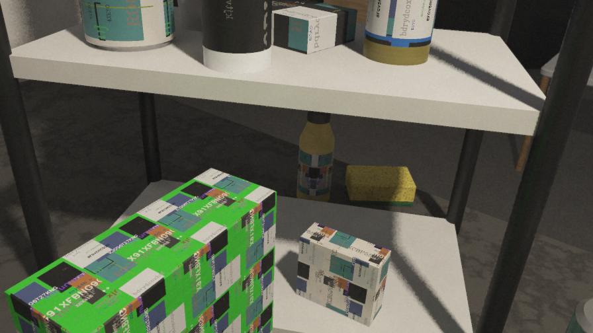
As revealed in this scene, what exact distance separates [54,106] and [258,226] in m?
0.782

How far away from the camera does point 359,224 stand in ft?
2.006

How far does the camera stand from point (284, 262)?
541mm

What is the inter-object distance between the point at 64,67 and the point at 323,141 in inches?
13.39

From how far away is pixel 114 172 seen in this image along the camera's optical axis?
0.732 metres

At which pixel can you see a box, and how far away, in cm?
(311, 25), 40.7 cm

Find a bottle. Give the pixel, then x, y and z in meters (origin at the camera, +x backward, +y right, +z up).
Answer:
(316, 158), at (-0.644, 0.026, 0.011)

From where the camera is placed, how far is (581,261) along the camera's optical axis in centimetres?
59.5

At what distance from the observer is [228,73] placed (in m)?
0.362

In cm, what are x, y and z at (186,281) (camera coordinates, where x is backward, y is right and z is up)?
(-26.2, -5.9, -6.1)

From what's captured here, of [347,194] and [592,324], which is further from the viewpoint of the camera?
[347,194]

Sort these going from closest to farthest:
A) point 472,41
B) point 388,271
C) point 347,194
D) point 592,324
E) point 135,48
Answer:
point 592,324 < point 135,48 < point 472,41 < point 388,271 < point 347,194

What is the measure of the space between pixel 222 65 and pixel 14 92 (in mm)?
170

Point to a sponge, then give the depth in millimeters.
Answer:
(379, 185), 671 millimeters

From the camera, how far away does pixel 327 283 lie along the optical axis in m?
0.470

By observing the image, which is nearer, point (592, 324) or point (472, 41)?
point (592, 324)

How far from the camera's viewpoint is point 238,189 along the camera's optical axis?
32.1cm

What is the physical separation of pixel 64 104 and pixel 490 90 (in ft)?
2.773

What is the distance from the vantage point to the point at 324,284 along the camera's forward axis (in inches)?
18.60

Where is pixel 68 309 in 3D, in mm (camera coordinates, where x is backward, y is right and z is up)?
(-223, -103, -65)
